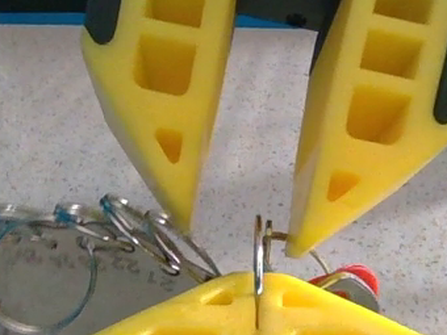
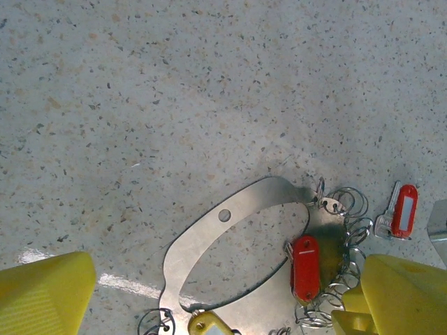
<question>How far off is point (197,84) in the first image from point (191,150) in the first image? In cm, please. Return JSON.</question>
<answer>{"result_cm": 1.2}</answer>
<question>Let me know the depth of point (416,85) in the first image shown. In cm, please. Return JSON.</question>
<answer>{"result_cm": 9.1}</answer>
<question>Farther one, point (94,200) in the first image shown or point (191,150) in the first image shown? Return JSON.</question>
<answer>{"result": "point (94,200) in the first image shown"}</answer>
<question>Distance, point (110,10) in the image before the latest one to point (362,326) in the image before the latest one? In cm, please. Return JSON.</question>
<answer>{"result_cm": 6.8}</answer>
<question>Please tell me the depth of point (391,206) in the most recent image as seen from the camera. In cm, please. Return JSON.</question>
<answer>{"result_cm": 23.8}</answer>
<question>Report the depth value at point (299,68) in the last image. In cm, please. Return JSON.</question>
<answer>{"result_cm": 20.0}</answer>
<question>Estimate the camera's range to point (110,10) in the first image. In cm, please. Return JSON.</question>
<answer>{"result_cm": 9.2}</answer>
